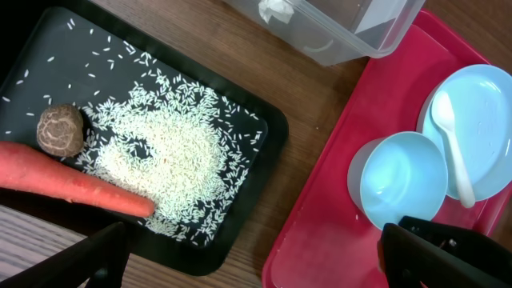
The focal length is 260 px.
- sideways offset of the carrot at pixel [33, 174] from fingertips (inches; count right as positive): -7.5
- sideways offset of the black tray at pixel [196, 260] from fingertips (inches; count right as positive): -2.6
- sideways offset of the white spoon at pixel [443, 115] from fingertips (inches; count right as positive): 9.9
- sideways offset of the light blue plate at pixel [477, 86] from fingertips (inches; count right as positive): 12.2
- Camera frame vertical offset sign from the gripper's centerline for the black tray at pixel [196, 260]: down
- fingertips to the carrot at pixel [33, 174] along approach axis (inches): 4.5
- the light blue plate at pixel [477, 86] along-axis offset from the jaw tips (inches): 11.4
